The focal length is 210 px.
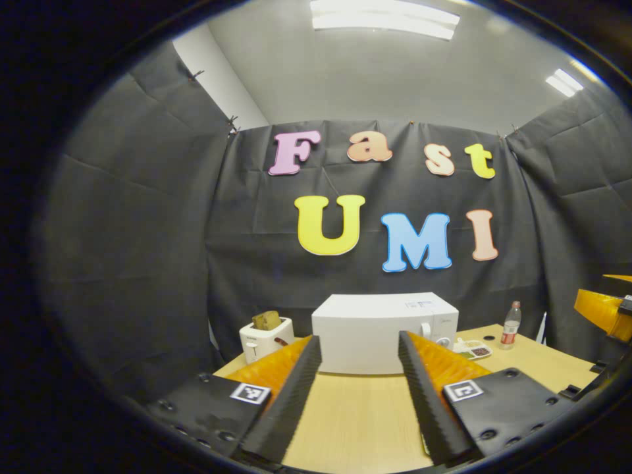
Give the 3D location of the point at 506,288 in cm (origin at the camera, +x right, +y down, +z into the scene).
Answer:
(103.7, 32.8, 77.6)

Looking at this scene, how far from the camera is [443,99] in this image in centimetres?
165.3

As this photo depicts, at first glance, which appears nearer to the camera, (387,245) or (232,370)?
(232,370)

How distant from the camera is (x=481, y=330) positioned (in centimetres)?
69.5

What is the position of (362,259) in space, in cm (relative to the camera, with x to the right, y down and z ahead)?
(22.2, 12.1, 99.1)

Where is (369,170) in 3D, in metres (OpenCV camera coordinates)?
(0.286, -0.423, 1.094)

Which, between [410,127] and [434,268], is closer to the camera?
[434,268]

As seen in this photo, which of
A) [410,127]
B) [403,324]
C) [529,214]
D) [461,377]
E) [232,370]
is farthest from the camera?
[410,127]

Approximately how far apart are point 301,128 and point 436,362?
4.969 feet

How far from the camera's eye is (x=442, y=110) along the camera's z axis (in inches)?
71.67

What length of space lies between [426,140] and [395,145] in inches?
9.35

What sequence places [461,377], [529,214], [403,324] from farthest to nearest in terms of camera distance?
[529,214] > [403,324] > [461,377]

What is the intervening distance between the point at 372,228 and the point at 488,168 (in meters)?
0.956

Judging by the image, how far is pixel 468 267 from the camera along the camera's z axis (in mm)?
885

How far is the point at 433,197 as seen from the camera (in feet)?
3.278

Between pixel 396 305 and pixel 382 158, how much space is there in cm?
92.3

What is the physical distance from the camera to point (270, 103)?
223.5 centimetres

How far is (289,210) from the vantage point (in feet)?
3.561

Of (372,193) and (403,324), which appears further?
(372,193)

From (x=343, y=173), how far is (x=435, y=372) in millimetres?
1151

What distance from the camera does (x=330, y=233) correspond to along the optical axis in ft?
3.402

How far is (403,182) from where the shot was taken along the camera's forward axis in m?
1.047

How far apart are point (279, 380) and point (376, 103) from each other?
117.79 inches
